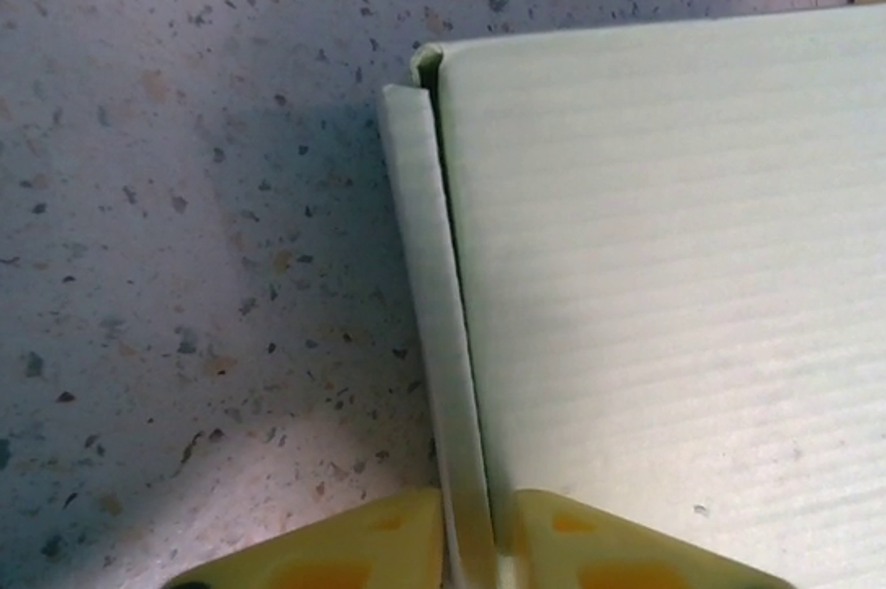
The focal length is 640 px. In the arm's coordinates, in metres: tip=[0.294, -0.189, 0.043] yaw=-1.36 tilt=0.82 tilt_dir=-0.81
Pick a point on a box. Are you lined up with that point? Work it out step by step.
Box: pixel (699, 239)
Going straight down, the gripper lands at: (463, 514)
Gap right in the picture ≈ 0.031 m
Gap up in the picture ≈ 0.041 m
Picture right, in the arm's axes = (cos(yaw), sin(yaw)) = (cos(-1.36), sin(-1.36)) = (0.209, -0.978)
Picture up, in the arm's axes = (-sin(yaw), cos(yaw)) = (0.978, 0.209)
Move = gap right × picture right + gap up × picture up = 0.031 × (0.209, -0.978) + 0.041 × (0.978, 0.209) = (0.047, -0.022) m
Target = tip + move = (0.294, -0.189) + (0.047, -0.022) = (0.341, -0.211) m
Length of the move = √(0.047² + (-0.022)²) = 0.052 m
Lined up (within 0.02 m)? 0.052 ≥ 0.02, so no
